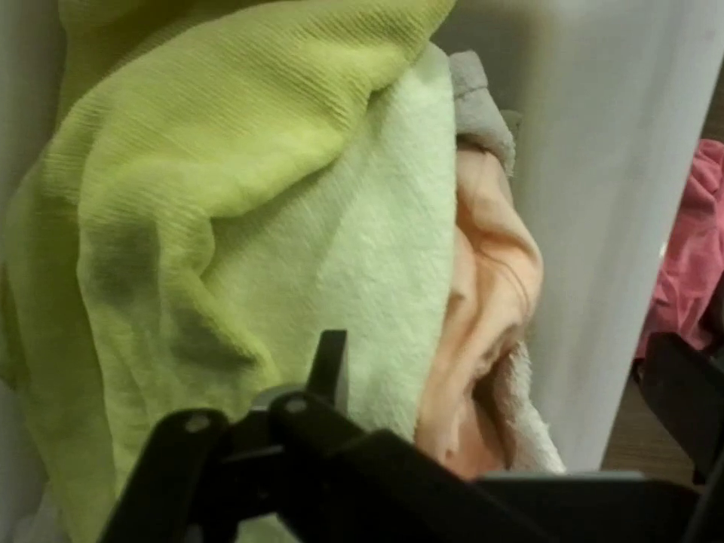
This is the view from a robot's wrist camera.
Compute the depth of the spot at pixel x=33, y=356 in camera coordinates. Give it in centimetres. Estimated at 23.9 cm.
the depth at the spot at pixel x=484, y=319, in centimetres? Looks like 18.3 cm.
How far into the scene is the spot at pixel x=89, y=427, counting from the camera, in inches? Roughly 9.8 in from the viewpoint.
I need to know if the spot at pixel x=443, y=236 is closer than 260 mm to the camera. yes
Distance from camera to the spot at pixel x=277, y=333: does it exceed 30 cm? no
